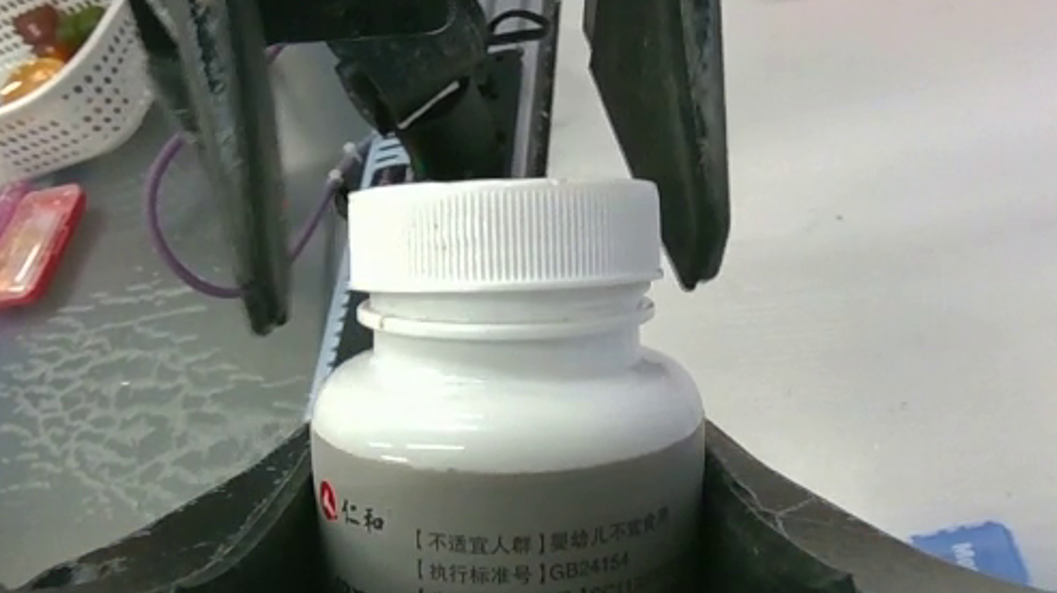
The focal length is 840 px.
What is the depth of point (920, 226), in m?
0.439
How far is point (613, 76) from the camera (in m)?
0.141
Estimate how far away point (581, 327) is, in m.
0.089
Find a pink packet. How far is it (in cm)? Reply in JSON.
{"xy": [5, 248], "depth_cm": 68.9}
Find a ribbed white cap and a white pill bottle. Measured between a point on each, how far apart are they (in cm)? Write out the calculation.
Ribbed white cap: pixel (503, 241), depth ≈ 8.6 cm
White pill bottle: pixel (503, 510), depth ≈ 8.6 cm
Offset in the image plane ≈ 2.8 cm
Depth offset = 8.6 − 8.6 = 0.0 cm
Straight-line distance = √(offset in the image plane² + depth offset²) = √(2.8² + 0.0²) = 2.8 cm
